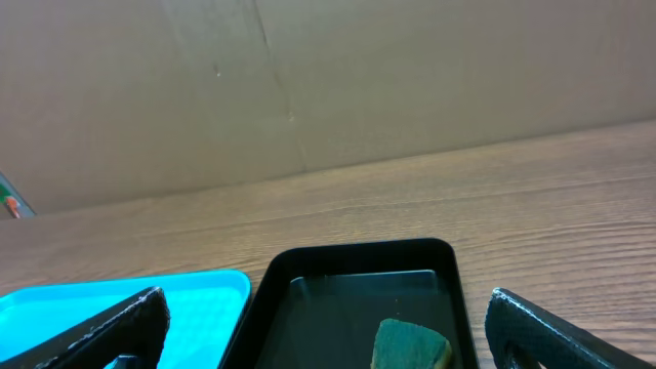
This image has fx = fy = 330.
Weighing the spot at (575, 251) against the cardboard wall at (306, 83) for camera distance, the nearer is the spot at (575, 251).
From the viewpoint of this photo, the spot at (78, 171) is 74.6 centimetres away.
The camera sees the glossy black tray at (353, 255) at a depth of 35.6 centimetres.
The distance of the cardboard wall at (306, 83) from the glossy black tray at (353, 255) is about 33.1 centimetres.
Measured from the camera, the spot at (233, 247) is 47.7 centimetres away.
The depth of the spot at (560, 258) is 31.9 centimetres.
